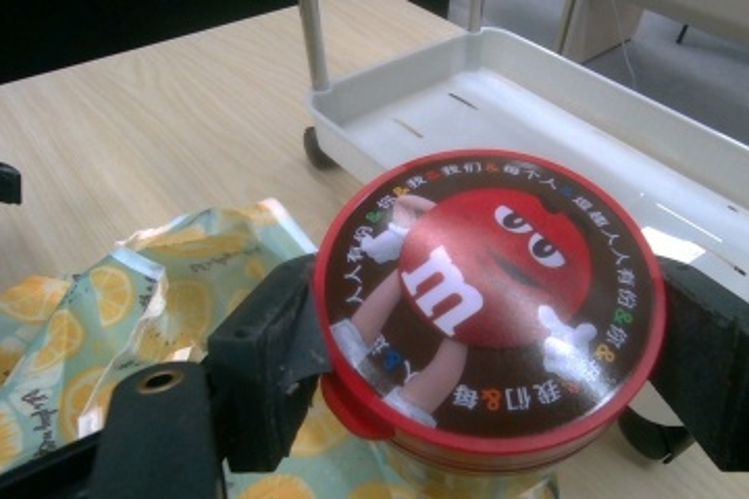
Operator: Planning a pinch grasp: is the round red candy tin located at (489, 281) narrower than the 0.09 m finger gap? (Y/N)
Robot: Y
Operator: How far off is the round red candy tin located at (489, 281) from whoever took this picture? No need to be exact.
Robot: 8 cm
